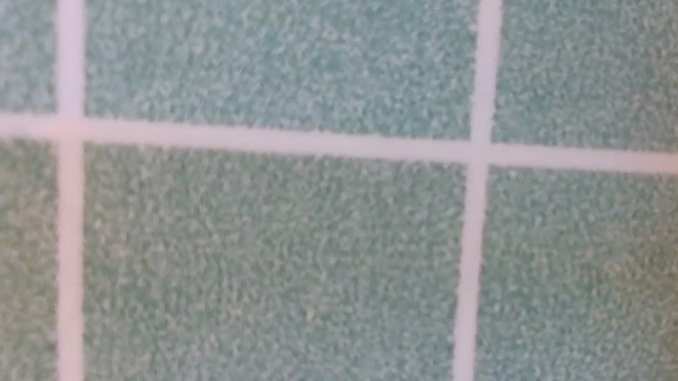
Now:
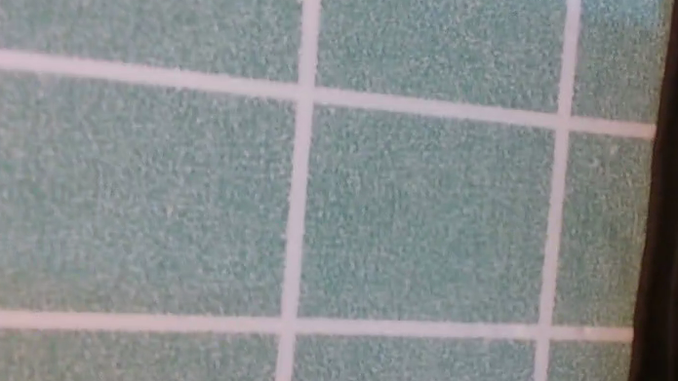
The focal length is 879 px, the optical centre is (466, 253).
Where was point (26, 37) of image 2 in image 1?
[123, 99]
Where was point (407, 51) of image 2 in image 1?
[613, 88]
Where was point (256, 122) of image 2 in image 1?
[415, 194]
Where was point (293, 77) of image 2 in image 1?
[463, 132]
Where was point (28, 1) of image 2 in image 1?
[126, 53]
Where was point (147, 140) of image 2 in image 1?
[281, 226]
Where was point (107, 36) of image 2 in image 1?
[228, 93]
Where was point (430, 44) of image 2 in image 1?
[644, 76]
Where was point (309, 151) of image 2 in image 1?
[485, 228]
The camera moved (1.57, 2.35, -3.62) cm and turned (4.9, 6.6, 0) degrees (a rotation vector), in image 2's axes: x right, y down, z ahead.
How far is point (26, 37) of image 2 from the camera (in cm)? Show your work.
In image 1: (123, 99)
Lens distortion: small
With the camera's turn undone = (123, 99) rotated by (-4.9, -6.6, 0) degrees = (5, 169)
Shift in y = 169 - 37 = 132 px
Pixels from centre = 169 - 253 = -84 px
Depth = (focal length · move down - pixels from centre · move ahead) / shift = (879 · 2.35 - (-84) · (-3.62)) / 132 = (2065.65 - 304.08) / 132 = 1761.57 / 132 = 13.3 cm
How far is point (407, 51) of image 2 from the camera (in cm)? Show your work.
In image 1: (613, 88)
Lens distortion: small
With the camera's turn undone = (613, 88) rotated by (-4.9, -6.6, 0) degrees = (509, 166)
Shift in y = 166 - 51 = 115 px
Pixels from centre = 166 - 253 = -87 px
Depth = (focal length · move down - pixels from centre · move ahead) / shift = (879 · 2.35 - (-87) · (-3.62)) / 115 = (2065.65 - 314.94) / 115 = 1750.71 / 115 = 15.2 cm
